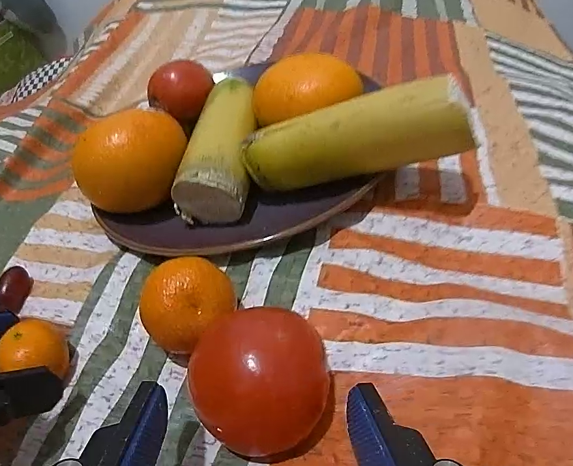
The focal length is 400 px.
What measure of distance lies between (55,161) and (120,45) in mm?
185

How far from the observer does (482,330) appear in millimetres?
135

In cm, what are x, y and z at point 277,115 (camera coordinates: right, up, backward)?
(-0.4, 6.4, -21.3)

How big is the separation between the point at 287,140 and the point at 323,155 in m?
0.019

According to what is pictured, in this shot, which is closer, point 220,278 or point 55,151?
point 220,278

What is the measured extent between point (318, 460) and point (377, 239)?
102 mm

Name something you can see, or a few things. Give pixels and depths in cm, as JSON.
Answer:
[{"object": "mandarin", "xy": [32, 347], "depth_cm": 13.5}, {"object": "dark plate", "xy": [306, 222], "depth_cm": 17.5}, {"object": "grape", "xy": [14, 284], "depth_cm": 18.5}, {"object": "tomato", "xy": [260, 382], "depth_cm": 10.3}, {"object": "cloth-covered table", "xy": [495, 320], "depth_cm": 13.8}]

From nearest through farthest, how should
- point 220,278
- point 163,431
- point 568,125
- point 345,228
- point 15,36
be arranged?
1. point 163,431
2. point 220,278
3. point 345,228
4. point 568,125
5. point 15,36

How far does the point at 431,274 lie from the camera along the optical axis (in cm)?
16.7

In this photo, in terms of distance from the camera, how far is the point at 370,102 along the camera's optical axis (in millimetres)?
167

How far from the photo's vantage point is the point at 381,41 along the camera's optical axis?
13.46 inches

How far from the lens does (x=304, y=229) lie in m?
0.175

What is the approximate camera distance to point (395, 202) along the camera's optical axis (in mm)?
194

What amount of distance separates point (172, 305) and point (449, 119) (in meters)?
0.128

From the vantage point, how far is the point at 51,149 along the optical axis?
1.031 feet

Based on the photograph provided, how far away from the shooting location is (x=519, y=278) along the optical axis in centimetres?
16.1

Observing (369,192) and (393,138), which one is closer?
(393,138)

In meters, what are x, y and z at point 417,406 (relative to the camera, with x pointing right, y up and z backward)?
(0.045, -0.056, -0.120)
